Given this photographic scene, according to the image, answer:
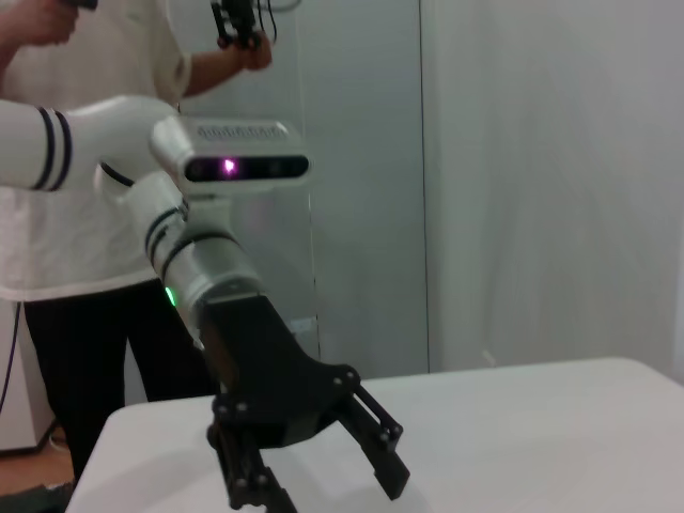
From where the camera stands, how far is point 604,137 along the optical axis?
105.3 cm

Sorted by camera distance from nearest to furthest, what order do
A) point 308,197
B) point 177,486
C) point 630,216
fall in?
point 177,486 < point 630,216 < point 308,197

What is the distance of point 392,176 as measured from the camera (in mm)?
1935

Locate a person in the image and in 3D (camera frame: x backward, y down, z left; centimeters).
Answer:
[96, 215], at (-111.0, -7.3, 43.0)

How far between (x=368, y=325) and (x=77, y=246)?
109.6 centimetres

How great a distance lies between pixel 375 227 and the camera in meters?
1.98

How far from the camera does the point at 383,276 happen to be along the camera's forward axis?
2022 mm

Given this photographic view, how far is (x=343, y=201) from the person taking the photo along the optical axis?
1940mm

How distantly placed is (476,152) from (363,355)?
0.80m

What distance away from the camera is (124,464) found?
0.56 m

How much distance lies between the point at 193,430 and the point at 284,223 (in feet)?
4.38

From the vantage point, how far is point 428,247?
2.00 meters

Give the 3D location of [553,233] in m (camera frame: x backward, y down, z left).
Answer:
(-1.246, -0.047, -0.391)

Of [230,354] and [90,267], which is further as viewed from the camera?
[90,267]

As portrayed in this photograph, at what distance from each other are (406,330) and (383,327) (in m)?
0.08

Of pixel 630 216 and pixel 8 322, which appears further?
pixel 8 322

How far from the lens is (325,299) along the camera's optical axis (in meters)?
2.00

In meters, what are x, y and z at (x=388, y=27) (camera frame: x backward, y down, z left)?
(-1.813, -0.644, -0.109)
